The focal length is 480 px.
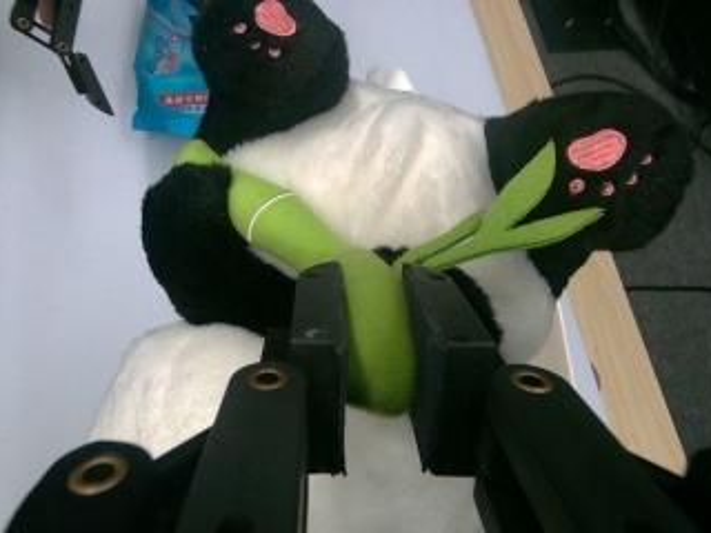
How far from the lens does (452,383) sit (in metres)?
0.075

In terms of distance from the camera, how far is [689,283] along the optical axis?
138.5 cm

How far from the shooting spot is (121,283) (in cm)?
38.8

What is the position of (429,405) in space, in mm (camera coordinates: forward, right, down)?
(79, 12, 23)

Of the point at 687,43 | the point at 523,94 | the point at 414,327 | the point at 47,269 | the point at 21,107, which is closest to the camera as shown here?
the point at 414,327

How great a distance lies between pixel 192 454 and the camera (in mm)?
62

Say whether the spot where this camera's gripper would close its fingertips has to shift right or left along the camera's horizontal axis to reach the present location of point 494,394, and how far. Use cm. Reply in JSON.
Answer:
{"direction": "right", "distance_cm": 1.9}

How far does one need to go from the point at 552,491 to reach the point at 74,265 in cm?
41.9

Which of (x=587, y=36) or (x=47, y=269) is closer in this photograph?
(x=47, y=269)

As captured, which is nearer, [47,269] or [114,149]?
[47,269]

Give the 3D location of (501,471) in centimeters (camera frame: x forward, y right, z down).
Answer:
(7.1, 2.1, 3.0)

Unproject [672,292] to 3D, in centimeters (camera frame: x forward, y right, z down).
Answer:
(136.8, 85.7, 6.9)

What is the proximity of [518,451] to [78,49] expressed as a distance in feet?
1.737

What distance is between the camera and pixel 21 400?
0.347 meters

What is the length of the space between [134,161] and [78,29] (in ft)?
0.507

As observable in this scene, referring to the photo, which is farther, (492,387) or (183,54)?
(183,54)

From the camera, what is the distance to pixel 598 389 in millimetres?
460

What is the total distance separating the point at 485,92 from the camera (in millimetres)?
528

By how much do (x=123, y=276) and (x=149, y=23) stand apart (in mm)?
211

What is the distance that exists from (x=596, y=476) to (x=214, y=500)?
0.041 metres

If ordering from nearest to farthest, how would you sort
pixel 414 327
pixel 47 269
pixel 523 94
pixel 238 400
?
pixel 238 400 → pixel 414 327 → pixel 47 269 → pixel 523 94

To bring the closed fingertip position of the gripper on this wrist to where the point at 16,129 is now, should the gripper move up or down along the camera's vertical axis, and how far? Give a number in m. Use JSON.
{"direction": "up", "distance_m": 0.129}

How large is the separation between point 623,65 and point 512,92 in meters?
1.293

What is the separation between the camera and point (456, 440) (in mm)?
79

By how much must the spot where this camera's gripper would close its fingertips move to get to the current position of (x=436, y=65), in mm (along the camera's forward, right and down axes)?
(412, 85, -223)

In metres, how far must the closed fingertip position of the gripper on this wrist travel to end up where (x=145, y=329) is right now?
0.322

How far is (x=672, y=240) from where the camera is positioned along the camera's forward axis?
141.5 cm
